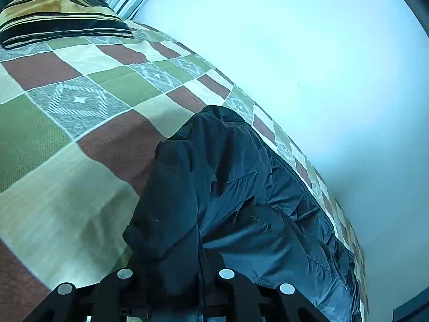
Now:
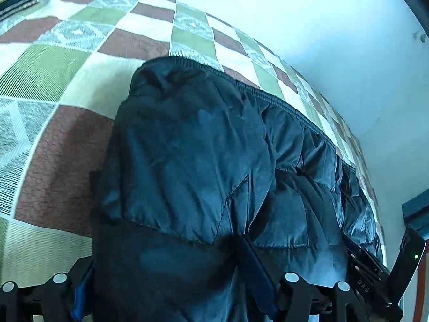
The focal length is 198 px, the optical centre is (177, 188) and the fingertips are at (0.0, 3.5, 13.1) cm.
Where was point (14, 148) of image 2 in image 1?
[95, 111]
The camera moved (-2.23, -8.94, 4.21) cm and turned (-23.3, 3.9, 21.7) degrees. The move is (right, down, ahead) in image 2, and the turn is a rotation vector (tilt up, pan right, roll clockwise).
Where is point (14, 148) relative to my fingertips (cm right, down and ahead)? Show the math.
Same point in image 1: (95, 111)
Lens distortion: significant, but it mostly cancels in the depth
Without the rotation = (95, 111) rotated by (23.3, -3.9, -21.7) degrees = (7, 46)
Parallax in y = 46 - 148 = -102 px
Pixels from centre = 46 - 188 = -142 px
Depth = (focal length * move down - pixels from centre * move ahead) / parallax = (198 * (-8.94) - (-142) * 4.21) / (-102) = (-1770.12 - (-597.82)) / (-102) = -1172.3 / (-102) = 11.5 cm
Right of the camera ≈ -13.0 cm
Down from the camera ≈ -3.2 cm
Offset = (right, down, depth) - fingertips = (-13.0, -3.2, 11.5) - (0.0, 3.5, 13.1) = (-13.0, -6.7, -1.6) cm
Would the fingertips close on that exact spot? no
